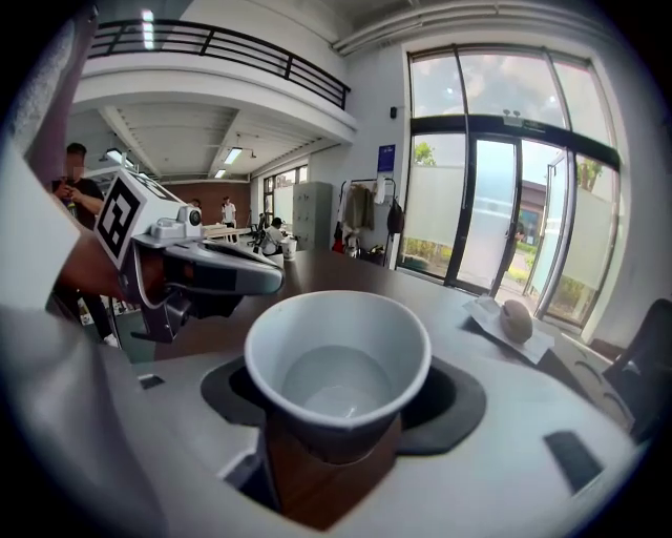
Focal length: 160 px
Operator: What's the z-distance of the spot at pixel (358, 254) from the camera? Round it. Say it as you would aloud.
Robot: Two hundred seventy-three centimetres.
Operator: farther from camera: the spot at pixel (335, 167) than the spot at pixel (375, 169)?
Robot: Yes.
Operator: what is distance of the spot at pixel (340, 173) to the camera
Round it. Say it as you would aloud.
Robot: Two hundred ninety-six centimetres.
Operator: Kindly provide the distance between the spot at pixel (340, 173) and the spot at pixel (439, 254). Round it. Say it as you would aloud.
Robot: Two hundred forty-one centimetres.
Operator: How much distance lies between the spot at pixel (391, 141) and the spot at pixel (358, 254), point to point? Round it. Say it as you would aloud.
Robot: Two hundred centimetres.
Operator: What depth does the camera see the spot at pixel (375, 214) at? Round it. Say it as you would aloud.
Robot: Two hundred fifty-eight centimetres.
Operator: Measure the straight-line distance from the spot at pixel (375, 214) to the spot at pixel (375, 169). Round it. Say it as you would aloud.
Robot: Seventy-nine centimetres.
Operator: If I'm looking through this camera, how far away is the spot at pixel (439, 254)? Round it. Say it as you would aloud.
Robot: Two hundred thirty-five centimetres.
